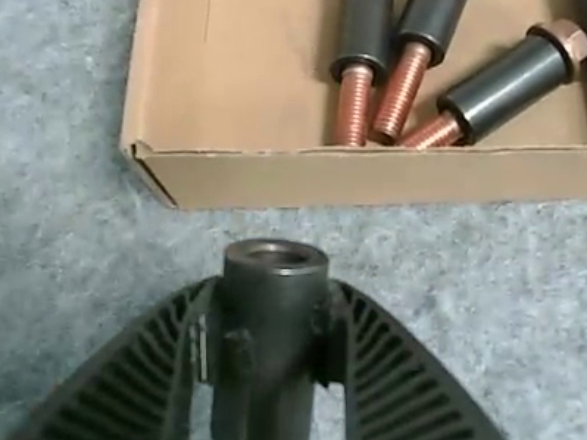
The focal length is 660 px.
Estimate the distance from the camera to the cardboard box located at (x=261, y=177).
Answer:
Relative to the camera, the cardboard box located at (x=261, y=177) sits at a depth of 174mm.
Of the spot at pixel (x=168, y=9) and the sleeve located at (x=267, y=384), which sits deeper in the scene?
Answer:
Ranking the spot at pixel (x=168, y=9) and the sleeve located at (x=267, y=384) by depth, the farther comes out as the spot at pixel (x=168, y=9).
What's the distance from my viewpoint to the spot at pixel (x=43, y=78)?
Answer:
The spot at pixel (x=43, y=78) appears at a camera distance of 236mm.
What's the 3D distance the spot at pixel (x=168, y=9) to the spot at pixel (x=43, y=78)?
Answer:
The real-world distance between the spot at pixel (x=168, y=9) and the spot at pixel (x=43, y=78) is approximately 77mm.
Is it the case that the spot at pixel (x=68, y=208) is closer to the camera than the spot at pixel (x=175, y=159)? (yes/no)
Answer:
no
